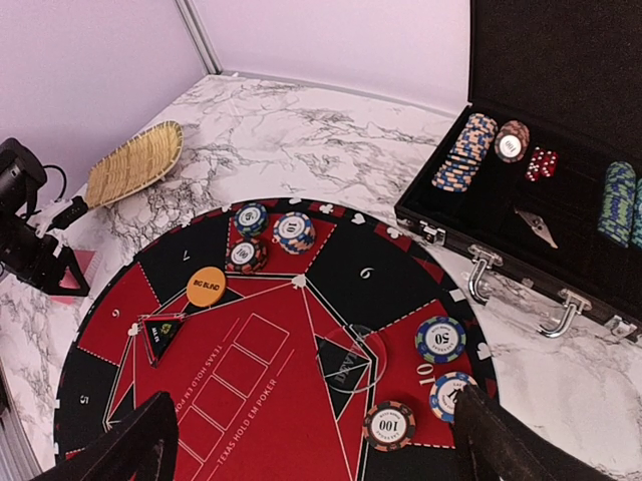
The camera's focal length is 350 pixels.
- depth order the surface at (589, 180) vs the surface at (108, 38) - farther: the surface at (108, 38)
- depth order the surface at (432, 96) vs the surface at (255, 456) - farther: the surface at (432, 96)
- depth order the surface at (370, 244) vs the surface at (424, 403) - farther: the surface at (370, 244)
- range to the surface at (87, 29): 49 cm
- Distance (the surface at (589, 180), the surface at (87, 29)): 84 cm
